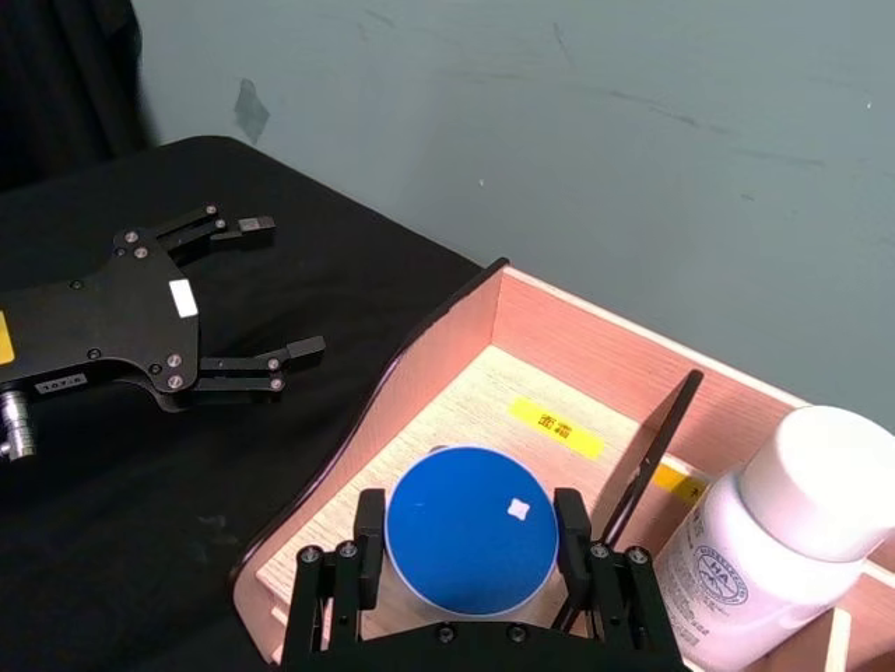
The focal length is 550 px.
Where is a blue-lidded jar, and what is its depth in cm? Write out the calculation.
Position in the image: (469, 532)
Edges: (386, 531), (557, 531)
Span in pixels = 557 − 386 = 171 px
Actual span ≈ 4.7 cm
Distance from the camera = focal length × actual span ÷ span in pixels = 550 × 4.7 ÷ 171 = 15.1 cm
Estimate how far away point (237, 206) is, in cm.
57.8
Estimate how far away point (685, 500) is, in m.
0.220
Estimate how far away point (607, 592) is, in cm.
12.9
